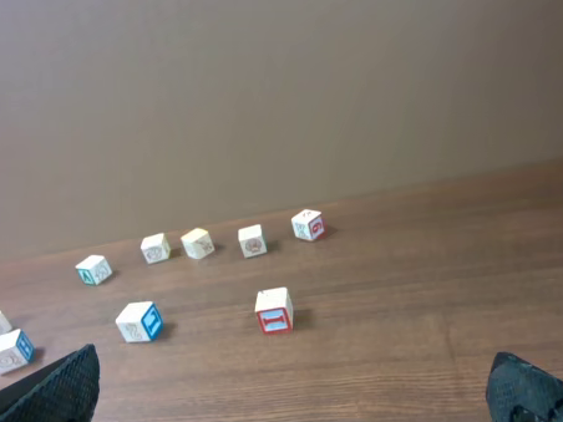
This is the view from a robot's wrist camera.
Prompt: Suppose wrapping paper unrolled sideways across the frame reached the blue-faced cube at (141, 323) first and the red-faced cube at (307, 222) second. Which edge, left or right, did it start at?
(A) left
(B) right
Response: A

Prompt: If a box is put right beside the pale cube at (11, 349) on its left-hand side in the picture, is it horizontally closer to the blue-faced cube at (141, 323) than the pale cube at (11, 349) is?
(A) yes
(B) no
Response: B

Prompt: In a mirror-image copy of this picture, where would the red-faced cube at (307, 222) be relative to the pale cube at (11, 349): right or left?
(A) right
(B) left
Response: B

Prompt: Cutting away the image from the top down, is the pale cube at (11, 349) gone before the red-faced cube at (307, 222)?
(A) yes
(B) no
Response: B

